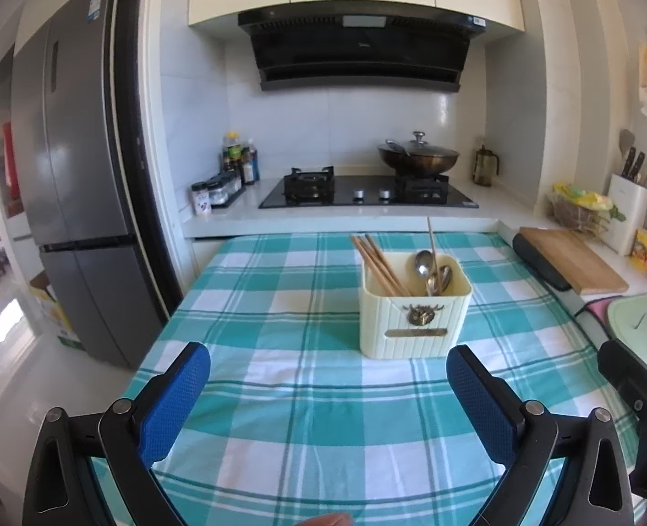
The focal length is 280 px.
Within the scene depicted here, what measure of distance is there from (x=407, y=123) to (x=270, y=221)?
82.5 centimetres

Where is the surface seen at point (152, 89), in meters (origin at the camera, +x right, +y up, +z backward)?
(-0.477, 0.483, -0.571)

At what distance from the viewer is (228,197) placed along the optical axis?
0.980 metres

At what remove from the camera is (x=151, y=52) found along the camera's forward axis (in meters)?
0.515

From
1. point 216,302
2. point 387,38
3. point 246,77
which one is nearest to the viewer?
point 216,302

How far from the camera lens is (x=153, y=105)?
595 millimetres

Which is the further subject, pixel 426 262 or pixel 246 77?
pixel 246 77

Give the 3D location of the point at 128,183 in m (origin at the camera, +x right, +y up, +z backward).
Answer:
(-0.592, 0.242, -0.687)

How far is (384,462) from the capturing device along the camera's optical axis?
0.269 metres

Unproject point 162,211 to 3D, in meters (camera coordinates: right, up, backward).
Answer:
(-0.477, 0.154, -0.736)

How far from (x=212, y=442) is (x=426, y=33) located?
1327 mm

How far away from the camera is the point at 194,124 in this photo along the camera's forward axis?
33.46 inches

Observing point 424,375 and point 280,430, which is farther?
point 424,375

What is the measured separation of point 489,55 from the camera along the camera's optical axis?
88.5cm

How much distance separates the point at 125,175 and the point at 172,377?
86.4cm

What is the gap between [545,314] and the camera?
0.452m

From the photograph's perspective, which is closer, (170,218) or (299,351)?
(299,351)

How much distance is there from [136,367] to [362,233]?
129.6 centimetres

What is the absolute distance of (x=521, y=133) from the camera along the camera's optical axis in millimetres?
822

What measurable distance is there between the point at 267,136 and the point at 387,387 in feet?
3.906

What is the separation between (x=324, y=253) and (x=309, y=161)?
0.708 m

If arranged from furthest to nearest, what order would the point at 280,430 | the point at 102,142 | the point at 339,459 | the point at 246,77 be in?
the point at 246,77 → the point at 102,142 → the point at 280,430 → the point at 339,459

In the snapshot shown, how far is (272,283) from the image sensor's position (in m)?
0.613
